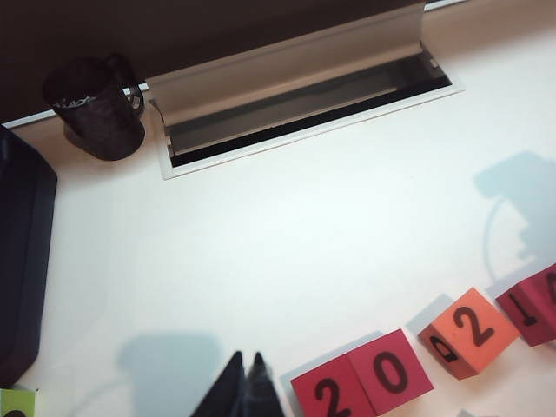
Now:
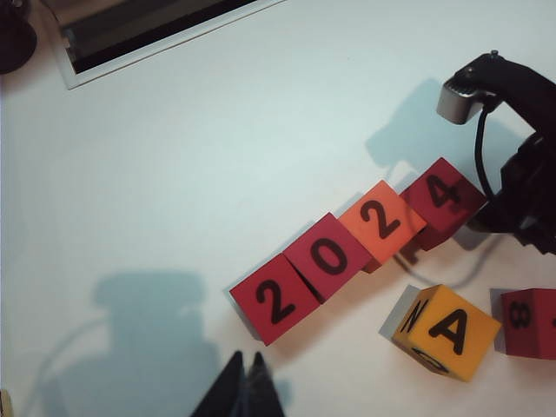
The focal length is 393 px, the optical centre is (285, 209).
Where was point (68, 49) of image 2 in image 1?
[169, 145]
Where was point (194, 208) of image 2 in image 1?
[260, 297]
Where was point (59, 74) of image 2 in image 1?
[158, 166]
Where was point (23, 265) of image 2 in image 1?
[102, 333]
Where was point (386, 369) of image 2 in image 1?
out of view
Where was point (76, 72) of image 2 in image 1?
[173, 166]
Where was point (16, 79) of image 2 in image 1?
[123, 166]
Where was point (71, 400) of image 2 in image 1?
out of view
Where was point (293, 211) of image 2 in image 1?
[352, 312]
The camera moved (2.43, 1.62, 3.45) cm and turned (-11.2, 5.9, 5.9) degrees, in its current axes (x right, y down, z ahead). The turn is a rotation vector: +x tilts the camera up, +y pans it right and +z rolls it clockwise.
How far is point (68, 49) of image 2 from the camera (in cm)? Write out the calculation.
Same point in image 1: (169, 145)
Lens distortion: small
Corrected for the turn = (169, 145) rotated by (11.2, -5.9, -5.9) degrees = (105, 74)
Parallax in x = 105 - 68 = 37 px
Pixels from centre = 105 - 285 = -180 px
Depth = (focal length * move right - pixels from centre * move ahead) / parallax = (393 * 2.43 - (-180) * 3.45) / 37 = (954.99 - (-621)) / 37 = 1575.99 / 37 = 42.6 cm
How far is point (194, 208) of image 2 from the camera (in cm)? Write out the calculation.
Same point in image 1: (260, 297)
Lens distortion: small
Corrected for the turn = (260, 297) rotated by (11.2, -5.9, -5.9) degrees = (225, 223)
Parallax in x = 225 - 194 = 31 px
Pixels from centre = 225 - 285 = -60 px
Depth = (focal length * move right - pixels from centre * move ahead) / parallax = (393 * 2.43 - (-60) * 3.45) / 31 = (954.99 - (-207)) / 31 = 1161.99 / 31 = 37.5 cm
